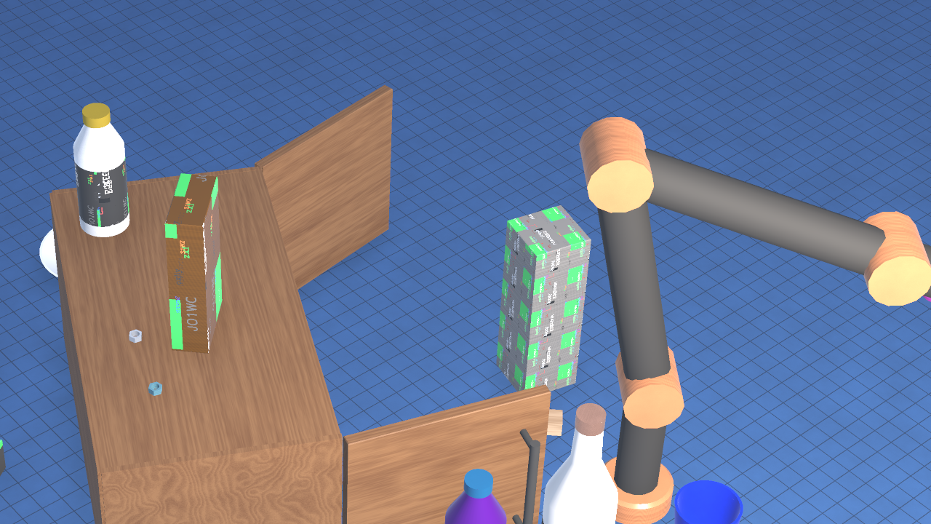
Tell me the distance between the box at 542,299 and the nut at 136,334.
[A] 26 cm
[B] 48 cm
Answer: B
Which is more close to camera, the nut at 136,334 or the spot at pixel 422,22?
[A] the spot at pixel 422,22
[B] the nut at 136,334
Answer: B
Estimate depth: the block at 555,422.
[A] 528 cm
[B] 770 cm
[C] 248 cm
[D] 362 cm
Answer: C
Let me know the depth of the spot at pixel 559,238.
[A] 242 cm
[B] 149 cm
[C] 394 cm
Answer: A
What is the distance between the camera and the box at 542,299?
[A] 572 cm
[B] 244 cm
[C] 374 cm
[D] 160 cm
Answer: B
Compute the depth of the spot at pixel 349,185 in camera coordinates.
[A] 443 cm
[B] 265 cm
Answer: B
